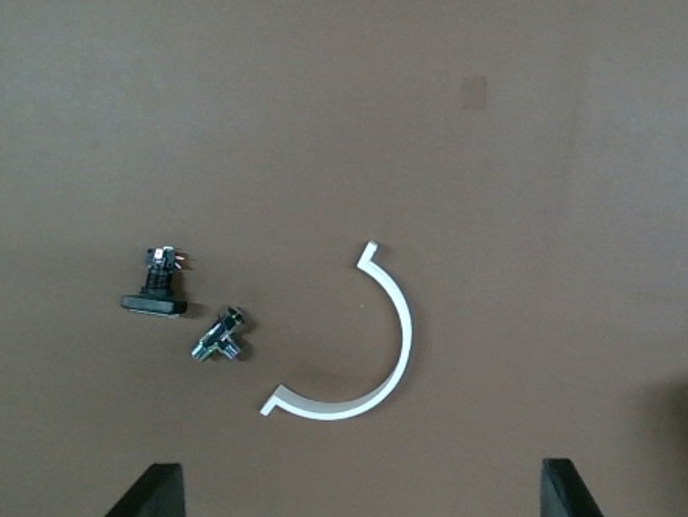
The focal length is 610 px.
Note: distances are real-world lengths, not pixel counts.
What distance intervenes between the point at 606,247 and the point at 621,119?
0.12m

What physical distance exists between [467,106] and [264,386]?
12.88 inches

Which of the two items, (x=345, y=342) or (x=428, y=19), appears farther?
(x=345, y=342)

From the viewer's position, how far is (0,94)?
0.60 m

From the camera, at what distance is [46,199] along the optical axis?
60.8cm

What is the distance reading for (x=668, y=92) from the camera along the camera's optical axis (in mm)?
510

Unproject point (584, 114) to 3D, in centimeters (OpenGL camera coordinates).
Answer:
(21.6, 12.9, -52.3)

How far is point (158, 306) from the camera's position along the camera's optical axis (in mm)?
583

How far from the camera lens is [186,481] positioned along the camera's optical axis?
2.039 ft

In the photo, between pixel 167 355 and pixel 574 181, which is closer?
pixel 574 181

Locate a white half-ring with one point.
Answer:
[404, 335]

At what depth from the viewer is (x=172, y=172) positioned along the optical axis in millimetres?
586

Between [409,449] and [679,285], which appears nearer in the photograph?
[679,285]

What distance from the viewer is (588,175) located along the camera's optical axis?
1.736 ft

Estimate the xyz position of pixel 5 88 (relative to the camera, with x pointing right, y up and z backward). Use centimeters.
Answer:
(-31.9, 16.1, -59.9)

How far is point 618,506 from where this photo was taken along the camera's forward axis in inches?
22.14

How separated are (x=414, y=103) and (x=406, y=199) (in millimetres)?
87

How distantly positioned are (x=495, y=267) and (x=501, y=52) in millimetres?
195
